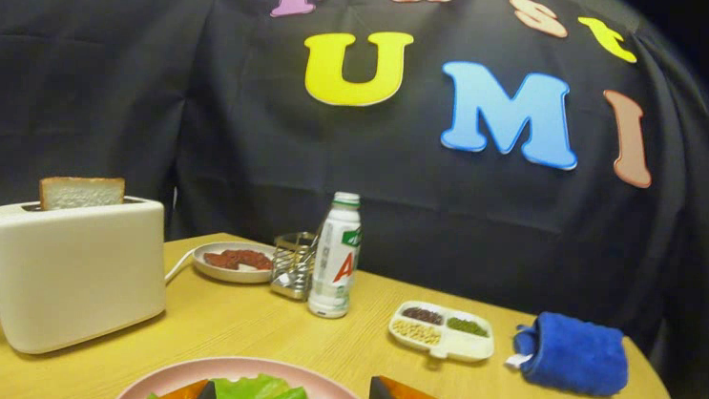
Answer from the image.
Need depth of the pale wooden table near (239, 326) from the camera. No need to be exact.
The depth of the pale wooden table near (239, 326) is 0.32 meters.
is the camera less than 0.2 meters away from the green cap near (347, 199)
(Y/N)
N.
